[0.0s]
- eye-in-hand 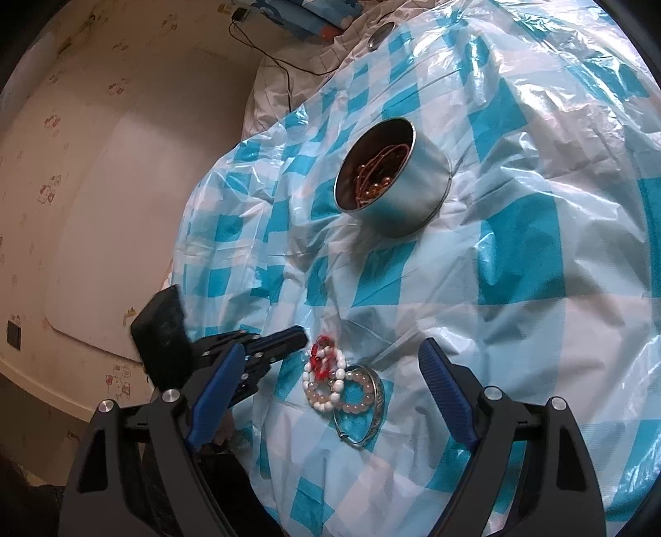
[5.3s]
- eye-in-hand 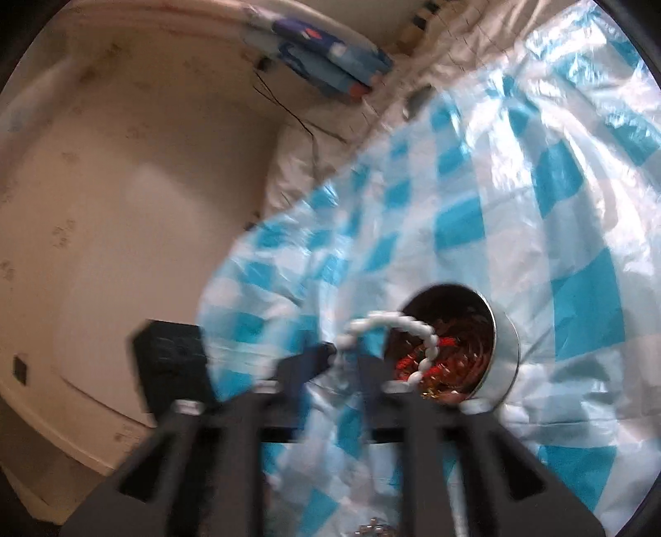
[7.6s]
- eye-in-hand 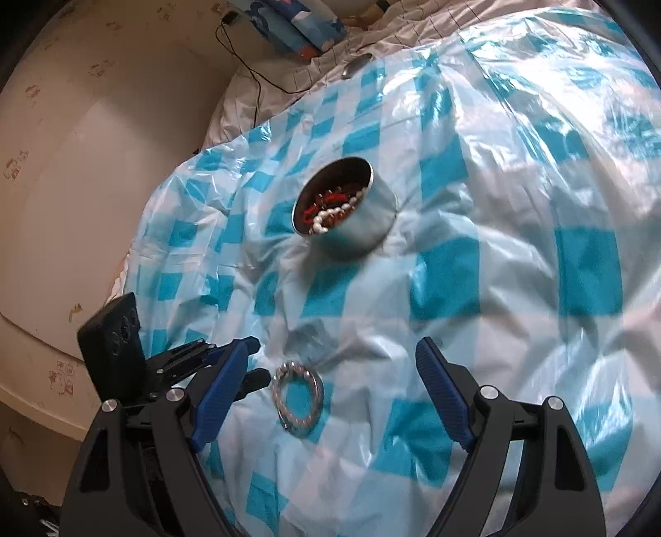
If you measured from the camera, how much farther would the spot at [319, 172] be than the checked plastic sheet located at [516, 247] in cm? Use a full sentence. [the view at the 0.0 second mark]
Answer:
Measured from the camera, the spot at [319, 172] sits behind the checked plastic sheet located at [516, 247] by 23.6 cm.
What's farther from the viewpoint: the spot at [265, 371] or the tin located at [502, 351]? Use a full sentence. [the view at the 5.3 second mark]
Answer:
Of the spot at [265, 371] and the tin located at [502, 351], the more remote from the camera is the spot at [265, 371].
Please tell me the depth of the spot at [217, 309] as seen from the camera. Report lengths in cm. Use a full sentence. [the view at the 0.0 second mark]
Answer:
The distance from the camera to the spot at [217, 309] is 42.0 cm.
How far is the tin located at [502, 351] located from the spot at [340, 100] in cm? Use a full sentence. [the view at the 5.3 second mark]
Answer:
A string stretched from the tin located at [502, 351] to the spot at [340, 100] would measure 80.7 cm.
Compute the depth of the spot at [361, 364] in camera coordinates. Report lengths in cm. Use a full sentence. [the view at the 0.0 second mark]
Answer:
The spot at [361, 364] has a depth from the camera of 19.4 cm.
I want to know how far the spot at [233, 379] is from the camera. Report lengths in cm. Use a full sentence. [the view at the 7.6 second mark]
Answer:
Seen from the camera, the spot at [233, 379] lies at a depth of 9.3 cm.
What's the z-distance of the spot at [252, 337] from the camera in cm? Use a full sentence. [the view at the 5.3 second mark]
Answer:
The scene depth at the spot at [252, 337] is 43.9 cm.
